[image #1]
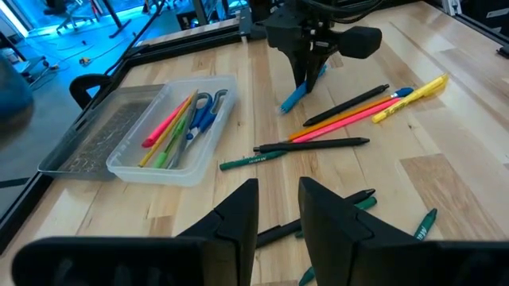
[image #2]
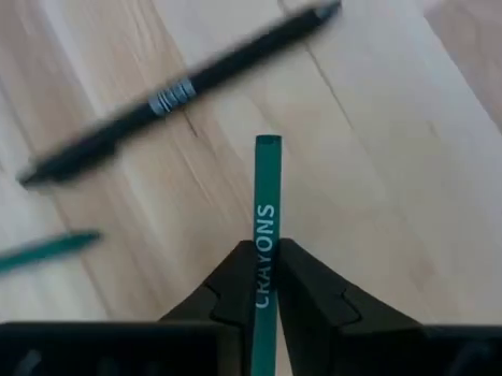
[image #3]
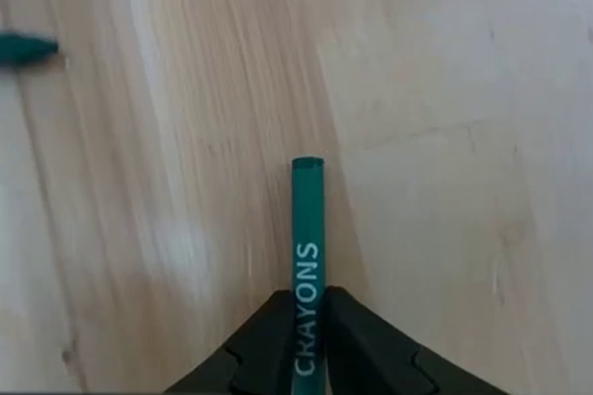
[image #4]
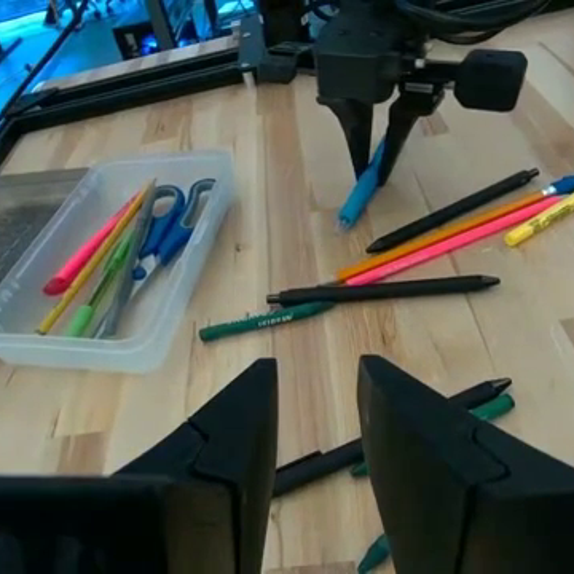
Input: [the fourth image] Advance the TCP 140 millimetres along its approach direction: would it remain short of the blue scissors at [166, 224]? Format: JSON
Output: {"value": true}
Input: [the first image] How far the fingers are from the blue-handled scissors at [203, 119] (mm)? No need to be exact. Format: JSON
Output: {"value_mm": 317}
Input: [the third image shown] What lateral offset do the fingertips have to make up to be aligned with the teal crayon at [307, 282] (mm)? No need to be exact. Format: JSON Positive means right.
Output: {"right_mm": -3}
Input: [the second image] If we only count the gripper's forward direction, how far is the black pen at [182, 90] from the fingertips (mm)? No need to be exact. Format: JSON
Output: {"value_mm": 44}
